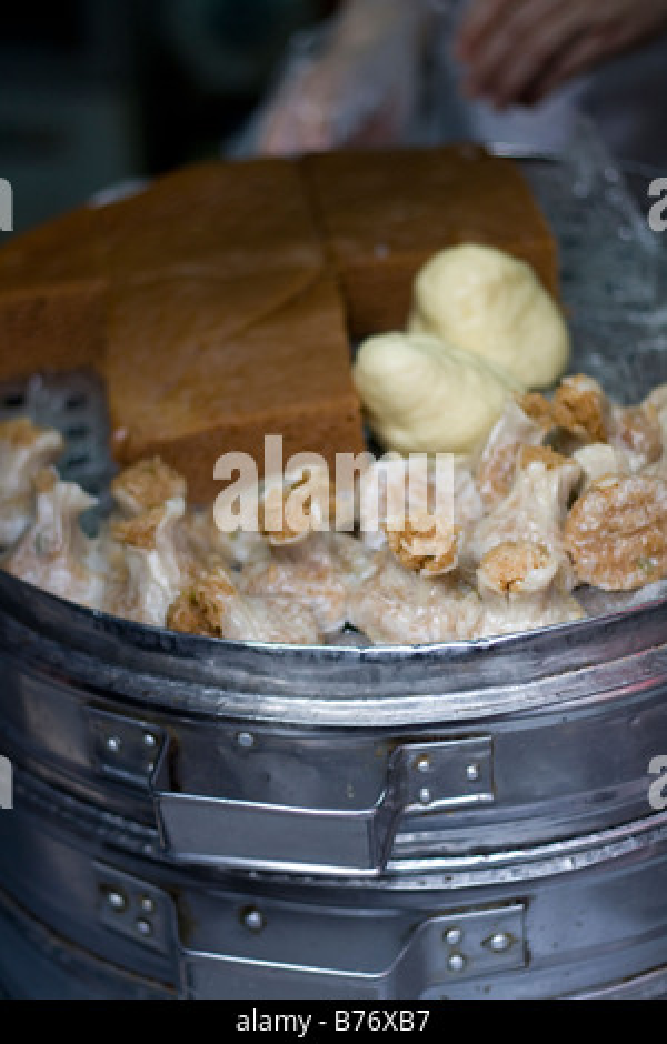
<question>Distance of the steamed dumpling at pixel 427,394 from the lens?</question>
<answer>673 millimeters</answer>
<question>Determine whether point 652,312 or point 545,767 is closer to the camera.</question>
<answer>Point 545,767</answer>
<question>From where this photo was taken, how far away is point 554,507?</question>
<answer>615 millimeters</answer>
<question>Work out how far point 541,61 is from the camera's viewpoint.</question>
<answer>932 millimeters</answer>
